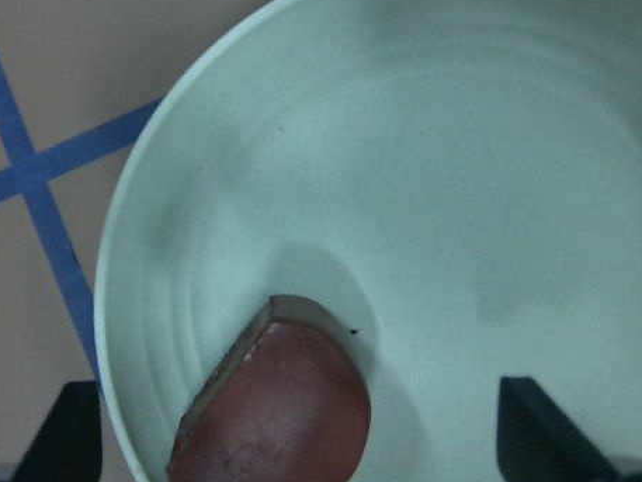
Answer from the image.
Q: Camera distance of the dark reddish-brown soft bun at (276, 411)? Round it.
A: around 17 cm
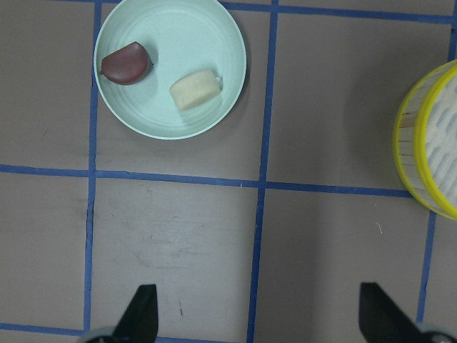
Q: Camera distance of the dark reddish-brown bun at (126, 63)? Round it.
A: around 42 cm
